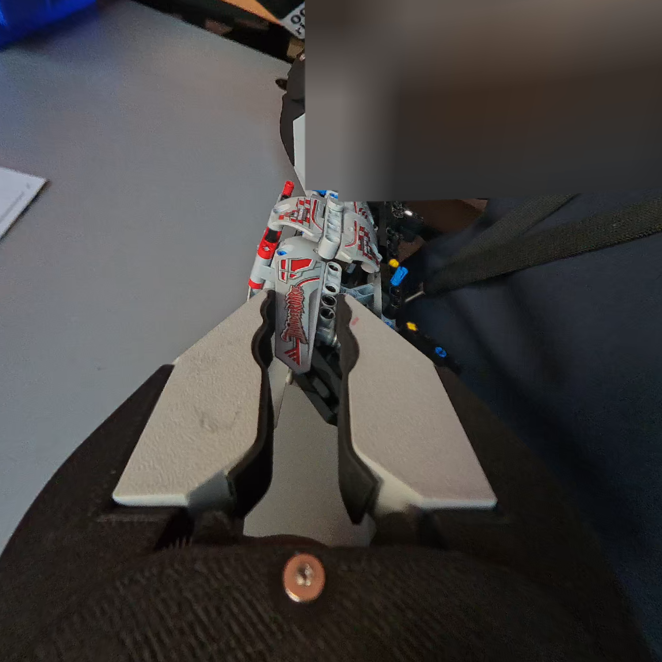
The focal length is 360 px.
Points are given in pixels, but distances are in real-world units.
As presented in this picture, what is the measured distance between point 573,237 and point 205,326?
0.206 meters

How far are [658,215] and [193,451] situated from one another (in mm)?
212

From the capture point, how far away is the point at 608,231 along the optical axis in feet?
0.599

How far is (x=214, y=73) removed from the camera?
0.398 metres

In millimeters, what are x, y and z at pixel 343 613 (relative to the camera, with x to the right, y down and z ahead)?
(1, 37, 47)

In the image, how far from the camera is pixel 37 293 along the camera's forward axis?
0.594ft

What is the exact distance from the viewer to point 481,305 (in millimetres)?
230

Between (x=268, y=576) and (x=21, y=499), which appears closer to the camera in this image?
(x=268, y=576)

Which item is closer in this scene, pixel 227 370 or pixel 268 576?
pixel 268 576

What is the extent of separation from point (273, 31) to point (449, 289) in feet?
1.615

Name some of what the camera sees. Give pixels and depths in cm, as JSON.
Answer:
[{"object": "bench", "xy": [89, 144], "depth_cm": 25.9}, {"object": "lego model", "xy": [310, 272], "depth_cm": 14.1}]

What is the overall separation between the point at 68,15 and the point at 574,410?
0.561 meters

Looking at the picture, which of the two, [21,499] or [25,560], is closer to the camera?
[25,560]

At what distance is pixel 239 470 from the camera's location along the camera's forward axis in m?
0.068

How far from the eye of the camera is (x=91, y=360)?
0.173m

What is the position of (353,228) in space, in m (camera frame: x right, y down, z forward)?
(0.009, -0.043, 0.150)

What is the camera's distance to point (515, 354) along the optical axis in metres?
0.203

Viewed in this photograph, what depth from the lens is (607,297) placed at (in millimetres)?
173
